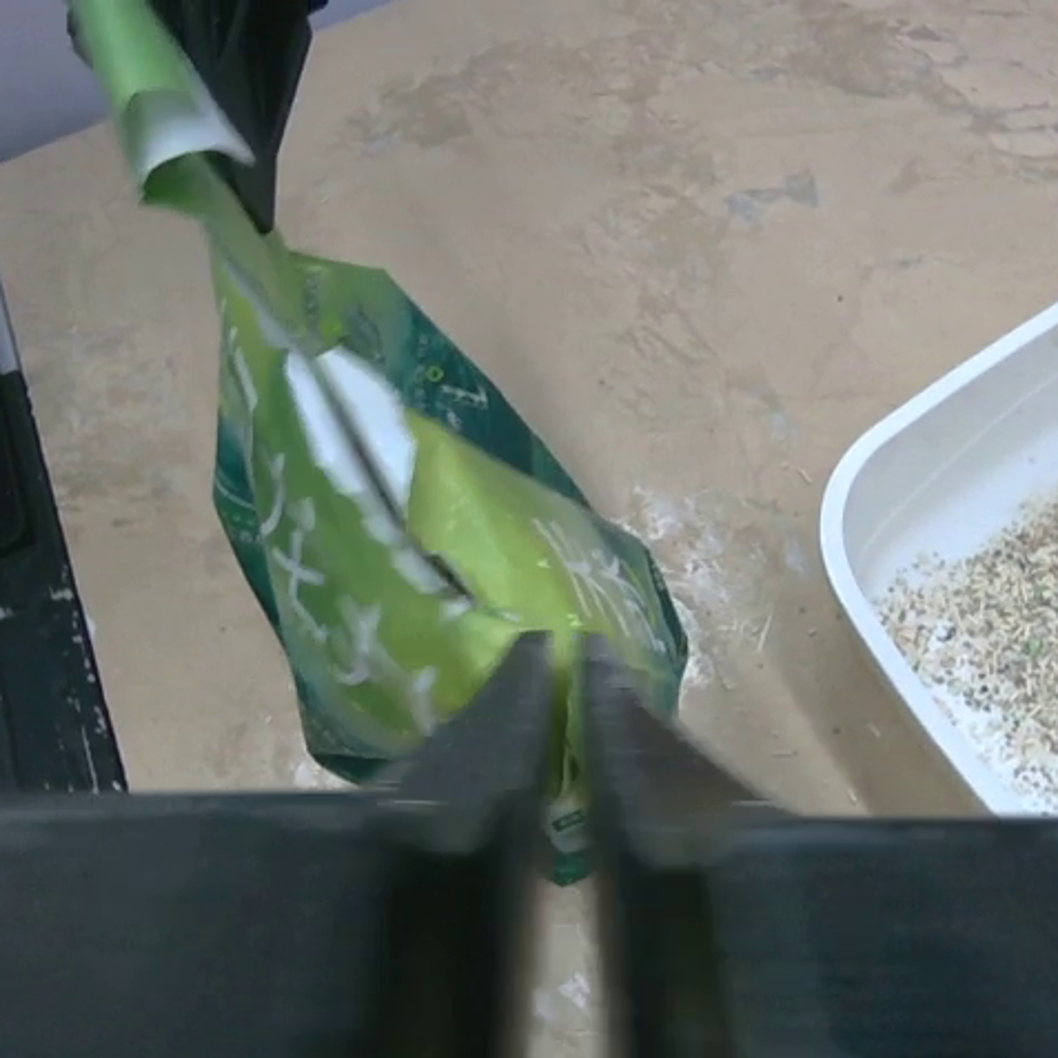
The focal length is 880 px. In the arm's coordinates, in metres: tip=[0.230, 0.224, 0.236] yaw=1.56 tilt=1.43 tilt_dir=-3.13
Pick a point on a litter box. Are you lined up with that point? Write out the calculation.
Litter box: pixel (1050, 400)
Going straight down, the gripper lands at: (632, 888)
Offset right in the picture ~ 0.196 m
Offset up in the picture ~ 0.198 m
Picture right, in the arm's axes = (cos(yaw), sin(yaw)) = (cos(1.56), sin(1.56)) = (0.011, 1.000)
Picture up, in the arm's axes = (-sin(yaw), cos(yaw)) = (-1.000, 0.011)
Move = offset right * picture right + offset up * picture up = 0.196 * (0.011, 1.000) + 0.198 * (-1.000, 0.011) = (-0.196, 0.198) m
Target = tip + move = (0.230, 0.224) + (-0.196, 0.198) = (0.034, 0.422) m
Distance to move = sqrt((-0.196)**2 + 0.198**2) = 0.279 m
Lined up (within 0.02 m)? 0.279 >= 0.02, so no
